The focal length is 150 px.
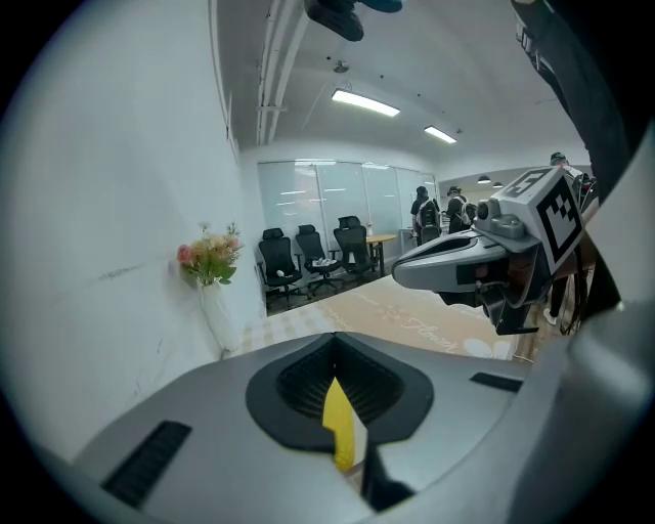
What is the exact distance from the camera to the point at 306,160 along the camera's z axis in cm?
259.0

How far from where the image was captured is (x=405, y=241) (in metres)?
3.667

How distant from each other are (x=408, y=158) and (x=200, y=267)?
16.540ft

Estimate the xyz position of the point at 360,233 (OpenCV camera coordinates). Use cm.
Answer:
(42.7, -35.1, 204.0)

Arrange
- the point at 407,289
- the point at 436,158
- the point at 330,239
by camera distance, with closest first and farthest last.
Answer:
the point at 407,289 < the point at 330,239 < the point at 436,158

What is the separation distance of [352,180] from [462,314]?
326.0 cm

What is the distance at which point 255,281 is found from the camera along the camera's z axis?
5.661 ft

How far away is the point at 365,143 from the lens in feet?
9.878

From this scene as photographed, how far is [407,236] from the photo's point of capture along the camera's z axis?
143.61 inches

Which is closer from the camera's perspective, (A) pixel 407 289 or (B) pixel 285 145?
(A) pixel 407 289

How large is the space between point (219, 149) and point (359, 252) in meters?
1.909

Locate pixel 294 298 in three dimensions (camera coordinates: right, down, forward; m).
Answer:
(-0.558, 0.619, 2.393)

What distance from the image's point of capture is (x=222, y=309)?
0.369 m

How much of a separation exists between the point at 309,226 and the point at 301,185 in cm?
79.3

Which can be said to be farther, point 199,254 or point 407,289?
point 407,289

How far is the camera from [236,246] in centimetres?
39.1

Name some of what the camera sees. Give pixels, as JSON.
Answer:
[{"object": "cob", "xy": [342, 429]}]

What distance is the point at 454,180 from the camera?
3.607 metres
